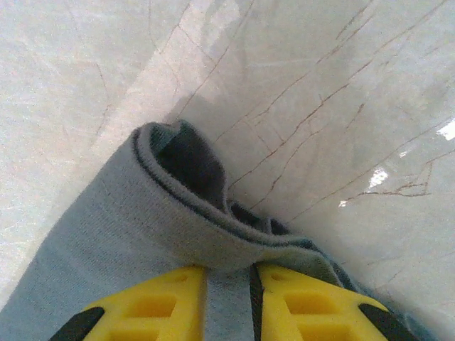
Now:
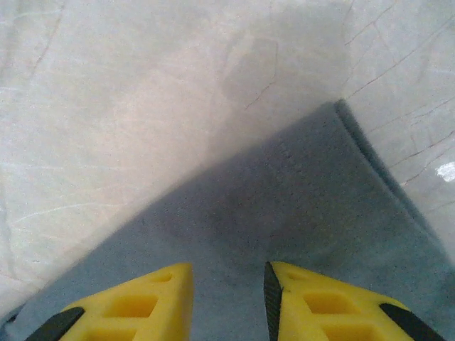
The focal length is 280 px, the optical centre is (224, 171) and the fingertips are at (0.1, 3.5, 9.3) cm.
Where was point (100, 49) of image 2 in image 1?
out of view
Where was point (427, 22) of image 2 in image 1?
[230, 15]
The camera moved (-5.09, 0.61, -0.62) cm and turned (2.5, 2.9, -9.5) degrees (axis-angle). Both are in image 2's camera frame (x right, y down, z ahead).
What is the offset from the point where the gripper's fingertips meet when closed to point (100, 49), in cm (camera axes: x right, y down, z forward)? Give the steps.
Same point in image 1: out of view, so can't triangulate
Depth ≈ 9.8 cm
Right of the camera = (x − centre x) × depth ÷ focal length = (100 − 224) × 9.8 ÷ 280 = -4.3 cm
Down from the camera = (y − centre y) × depth ÷ focal length = (49 − 171) × 9.8 ÷ 280 = -4.3 cm
Offset = (right, down, depth) − fingertips = (-4.3, -4.3, 9.8) − (0.1, 3.5, 9.3) = (-4.4, -7.8, 0.5) cm
Between the fingers? no
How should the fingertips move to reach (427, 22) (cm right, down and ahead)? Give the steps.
Same point in image 1: (230, 15)
Lens distortion: small
Corrected for the turn = (230, 15) rotated by (-2.5, -2.9, 9.5) degrees = (240, 33)
Disparity in x = 240 − 427 = -187 px
Pixels from centre = 240 − 224 = 16 px
Depth = (focal length × move right − pixels from centre × move ahead) ÷ disparity = (280 × (-5.09) − 16 × (-0.62)) ÷ (-187) = (-1425.2 − (-9.92)) ÷ (-187) = -1415.28 ÷ (-187) = 7.6 cm
Right of the camera = (x − centre x) × depth ÷ focal length = (427 − 224) × 7.6 ÷ 280 = 5.5 cm
Down from the camera = (y − centre y) × depth ÷ focal length = (22 − 171) × 7.6 ÷ 280 = -4.0 cm
Offset = (right, down, depth) − fingertips = (5.5, -4.0, 7.6) − (0.1, 3.5, 9.3) = (5.4, -7.5, -1.7) cm
Between the fingers? no
